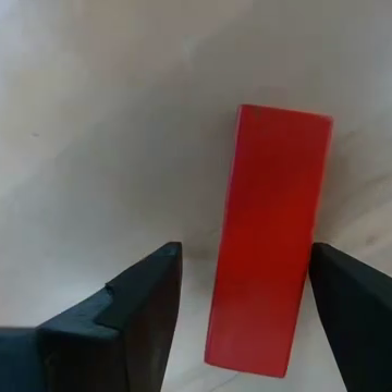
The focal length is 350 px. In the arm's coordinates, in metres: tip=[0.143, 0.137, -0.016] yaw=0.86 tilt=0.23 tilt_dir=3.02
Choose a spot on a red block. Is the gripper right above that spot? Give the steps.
Red block: pixel (266, 235)
Going straight down, the gripper lands at: (252, 260)
Gap right in the picture ≈ 0.004 m
Gap up in the picture ≈ 0.012 m
Picture right, in the arm's axes = (cos(yaw), sin(yaw)) = (cos(0.86), sin(0.86)) = (0.652, 0.758)
Picture up, in the arm's axes = (-sin(yaw), cos(yaw)) = (-0.758, 0.652)
Move = gap right × picture right + gap up × picture up = 0.004 × (0.652, 0.758) + 0.012 × (-0.758, 0.652) = (-0.006, 0.011) m
Target = tip + move = (0.143, 0.137) + (-0.006, 0.011) = (0.137, 0.148) m
Distance to move = √((-0.006)² + 0.011²) = 0.013 m
Lined up (within 0.02 m)? 0.013 < 0.02, so yes
